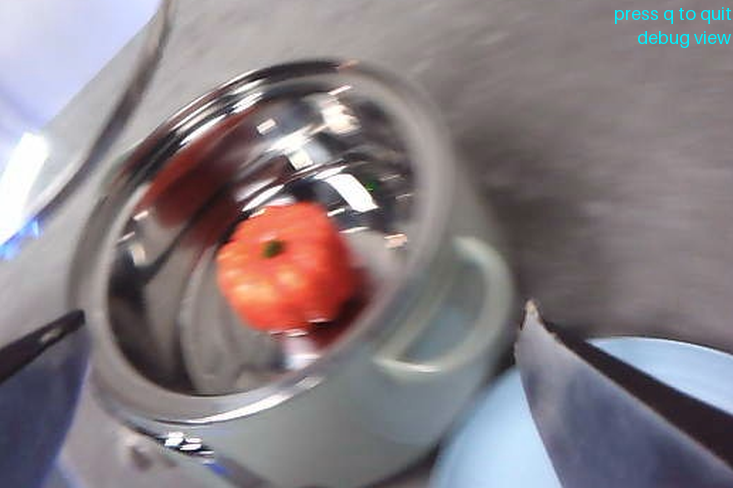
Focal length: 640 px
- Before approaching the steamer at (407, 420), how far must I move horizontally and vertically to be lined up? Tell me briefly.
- 5.1cm to the right and 14.2cm down, then it's aligned.
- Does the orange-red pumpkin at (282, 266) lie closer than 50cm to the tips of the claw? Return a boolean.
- True
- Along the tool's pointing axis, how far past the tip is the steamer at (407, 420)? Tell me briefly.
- Approx. 14.0cm.
